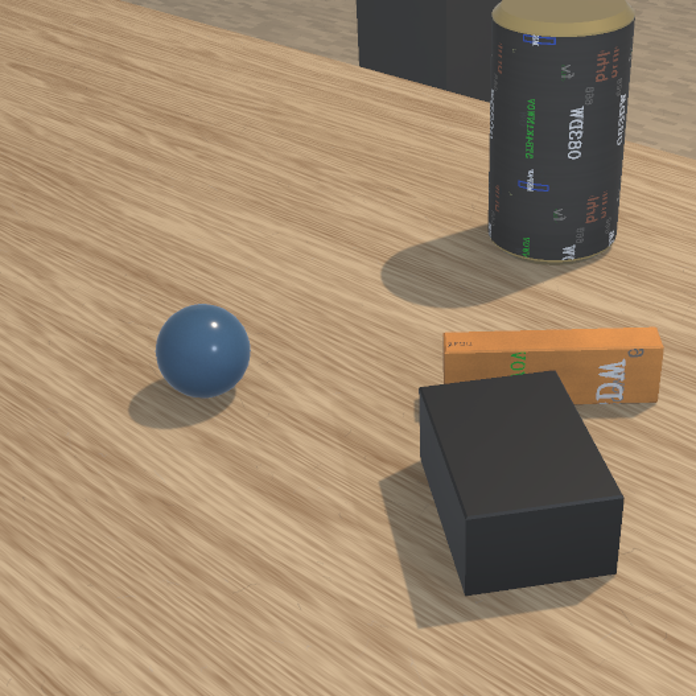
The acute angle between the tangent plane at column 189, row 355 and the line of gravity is 27 degrees.
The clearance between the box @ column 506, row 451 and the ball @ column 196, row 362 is 85 millimeters.
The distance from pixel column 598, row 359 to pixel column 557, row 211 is 118 millimeters.
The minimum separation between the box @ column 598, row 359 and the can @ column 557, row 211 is 101 millimeters.
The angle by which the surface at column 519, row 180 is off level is 90 degrees.
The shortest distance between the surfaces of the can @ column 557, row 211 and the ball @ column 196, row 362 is 157 millimeters.
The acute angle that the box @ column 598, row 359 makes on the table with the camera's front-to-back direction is 86 degrees.
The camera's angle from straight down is 58 degrees.
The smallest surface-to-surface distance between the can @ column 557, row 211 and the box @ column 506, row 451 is 143 millimeters.
